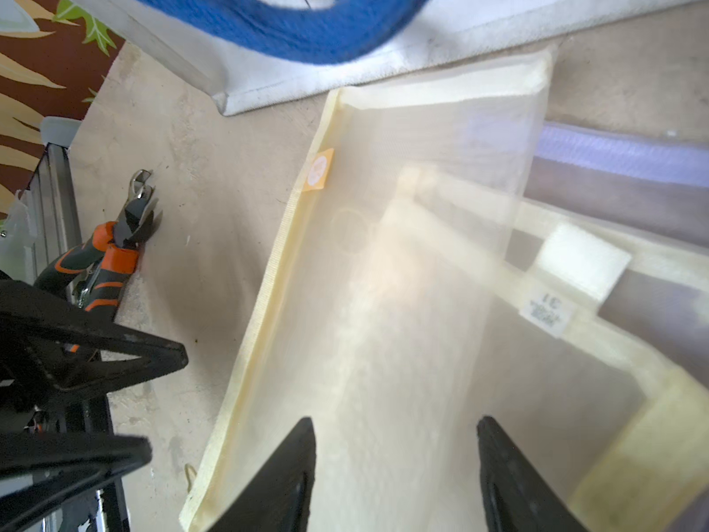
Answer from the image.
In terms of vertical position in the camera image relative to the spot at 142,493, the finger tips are further up.
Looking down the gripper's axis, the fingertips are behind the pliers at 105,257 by 154 millimeters.
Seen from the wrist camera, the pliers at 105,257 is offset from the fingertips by 236 millimeters to the left.
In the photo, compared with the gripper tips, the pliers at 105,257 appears higher.
